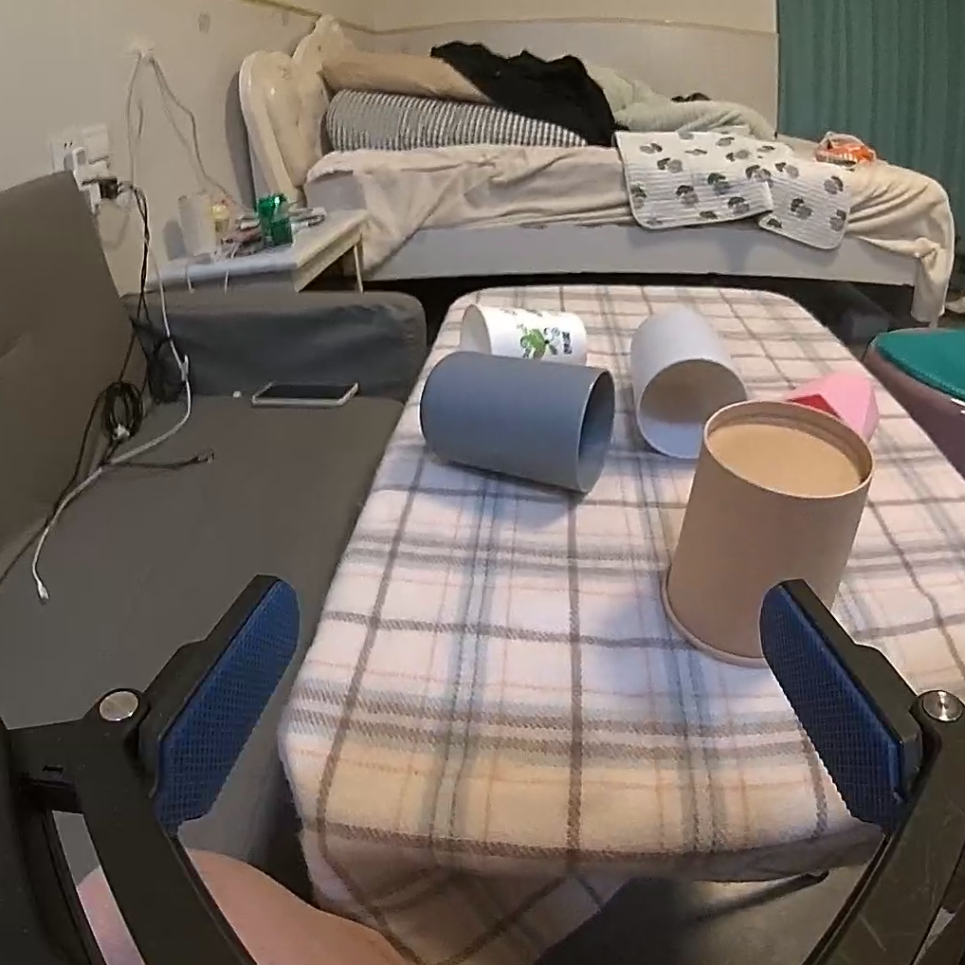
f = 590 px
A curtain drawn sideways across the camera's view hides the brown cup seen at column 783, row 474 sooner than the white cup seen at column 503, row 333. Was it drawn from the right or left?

Right.

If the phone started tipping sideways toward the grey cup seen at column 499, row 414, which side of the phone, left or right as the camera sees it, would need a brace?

Right.

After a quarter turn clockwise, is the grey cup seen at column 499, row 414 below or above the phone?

Below.

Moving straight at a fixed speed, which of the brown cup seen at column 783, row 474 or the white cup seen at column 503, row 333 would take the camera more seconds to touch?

The white cup.

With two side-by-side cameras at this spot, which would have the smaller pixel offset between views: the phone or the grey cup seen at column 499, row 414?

The phone.

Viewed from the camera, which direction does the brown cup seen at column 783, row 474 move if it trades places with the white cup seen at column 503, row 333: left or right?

Left.

